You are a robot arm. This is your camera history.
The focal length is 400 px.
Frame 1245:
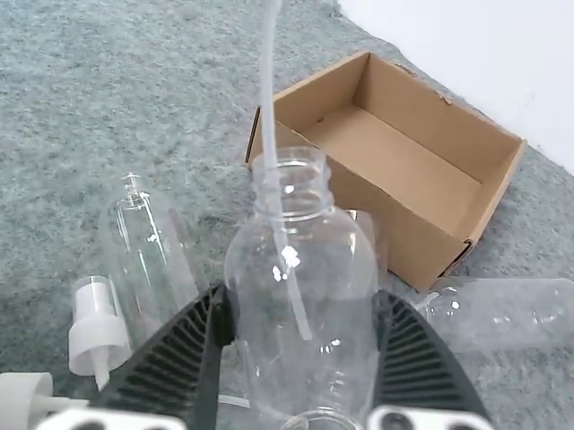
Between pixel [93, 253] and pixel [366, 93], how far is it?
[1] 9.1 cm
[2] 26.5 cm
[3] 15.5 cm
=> 2
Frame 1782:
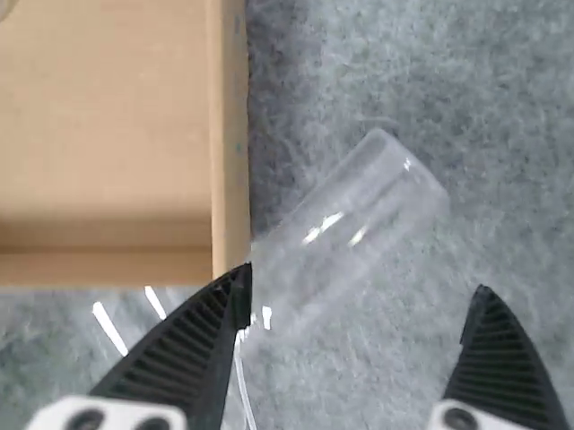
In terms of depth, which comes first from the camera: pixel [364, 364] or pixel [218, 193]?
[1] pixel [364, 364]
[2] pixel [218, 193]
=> 2
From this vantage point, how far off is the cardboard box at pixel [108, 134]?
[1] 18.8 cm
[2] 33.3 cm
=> 1
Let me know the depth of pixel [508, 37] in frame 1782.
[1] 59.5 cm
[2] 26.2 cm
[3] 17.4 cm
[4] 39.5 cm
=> 3
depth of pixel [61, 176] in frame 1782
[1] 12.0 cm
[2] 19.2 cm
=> 2
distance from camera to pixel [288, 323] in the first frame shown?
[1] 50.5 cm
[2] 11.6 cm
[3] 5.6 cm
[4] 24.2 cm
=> 2
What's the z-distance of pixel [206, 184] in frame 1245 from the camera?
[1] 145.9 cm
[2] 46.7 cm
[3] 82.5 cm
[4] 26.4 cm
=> 4
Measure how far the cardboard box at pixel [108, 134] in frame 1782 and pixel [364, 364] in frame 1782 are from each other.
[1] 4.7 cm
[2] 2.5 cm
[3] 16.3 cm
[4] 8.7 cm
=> 3
